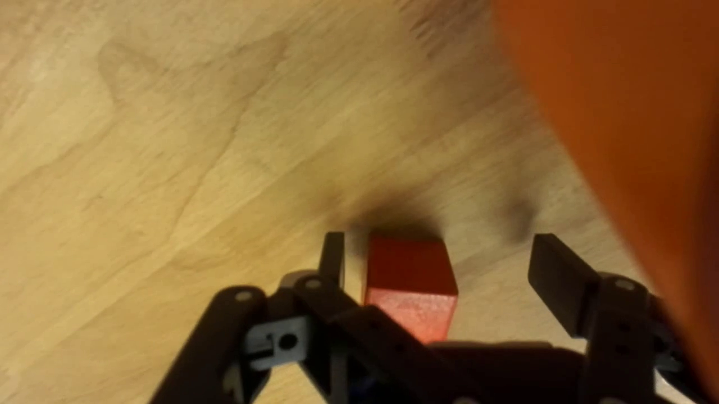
Ranking the red block seen at (413, 283) and the spot at pixel (67, 253) by distance from the camera, which comes out farther?
The spot at pixel (67, 253).
How far are the spot at pixel (285, 22) and the red block seen at (413, 283) from each other?
10 centimetres.
Find the distance between the spot at pixel (9, 27) and the camera.
13 centimetres.
Quick one: depth of the spot at pixel (181, 274)?
19 centimetres.
Quick one: depth of the spot at pixel (250, 144)?
15 centimetres.
Find the distance between the spot at pixel (285, 22) and the camera.
13 centimetres.
What is the depth value of the spot at pixel (457, 384)?
7 centimetres.
